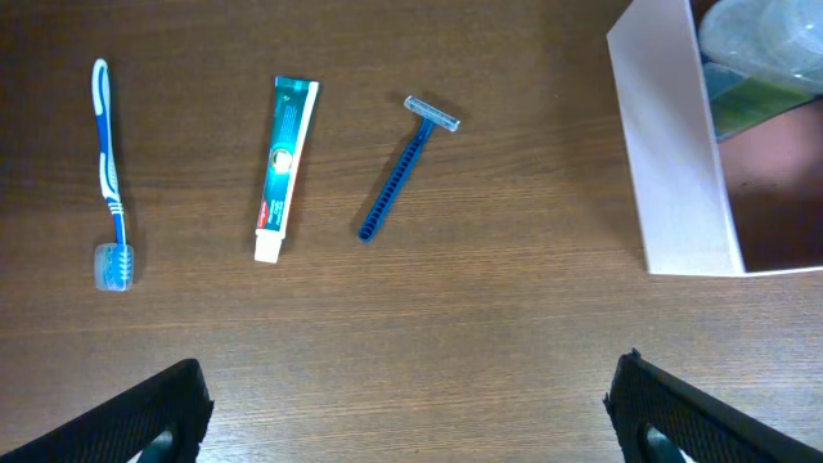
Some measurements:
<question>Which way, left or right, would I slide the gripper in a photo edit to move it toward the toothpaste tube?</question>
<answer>Left.</answer>
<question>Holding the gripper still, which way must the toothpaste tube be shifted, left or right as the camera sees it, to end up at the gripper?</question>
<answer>Right.</answer>
